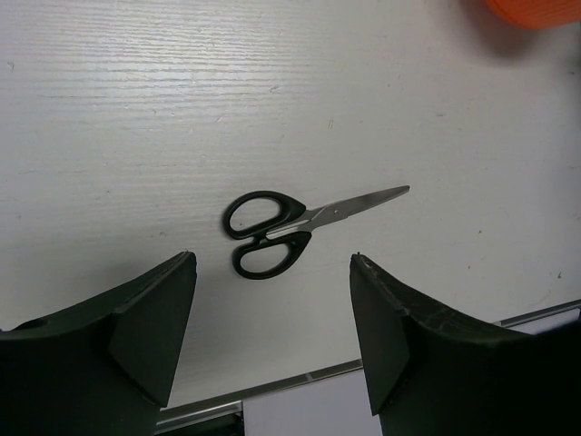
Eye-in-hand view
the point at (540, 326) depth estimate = 40 centimeters
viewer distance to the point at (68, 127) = 21 centimeters
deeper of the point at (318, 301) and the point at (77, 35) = The point at (318, 301)
